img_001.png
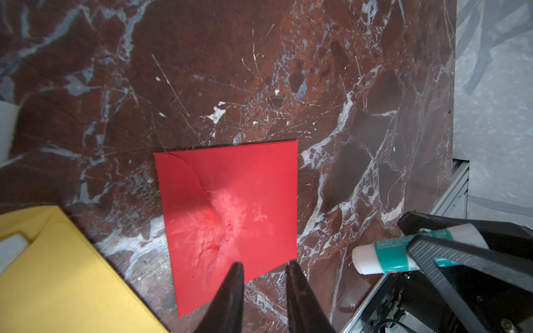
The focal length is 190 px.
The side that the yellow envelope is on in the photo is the left.
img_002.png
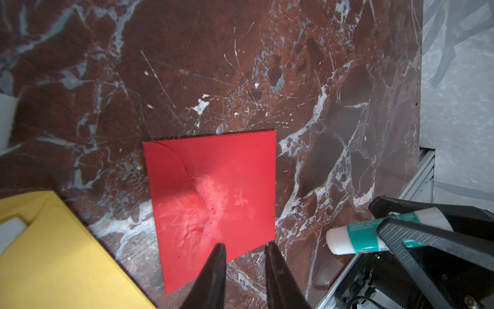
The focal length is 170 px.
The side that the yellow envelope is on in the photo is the left.
